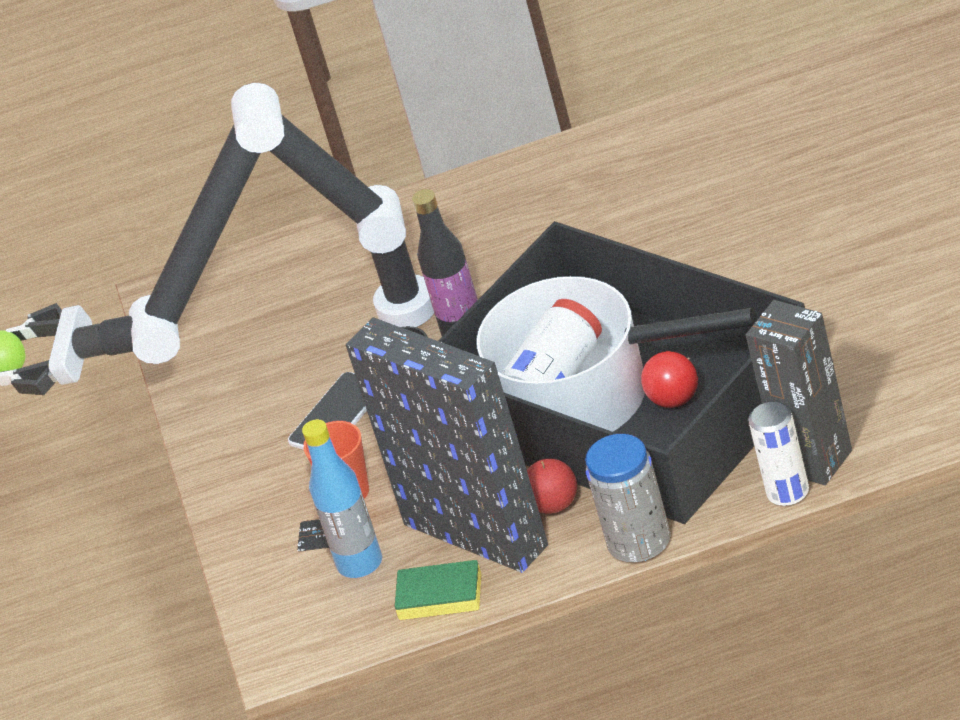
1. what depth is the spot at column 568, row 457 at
about 5.07 m
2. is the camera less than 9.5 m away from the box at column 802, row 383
yes
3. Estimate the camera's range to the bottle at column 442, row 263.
about 5.26 m
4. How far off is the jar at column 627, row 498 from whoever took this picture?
about 4.90 m
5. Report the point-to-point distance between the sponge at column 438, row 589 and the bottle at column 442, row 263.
about 0.49 m
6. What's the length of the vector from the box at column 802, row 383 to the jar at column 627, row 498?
about 0.25 m
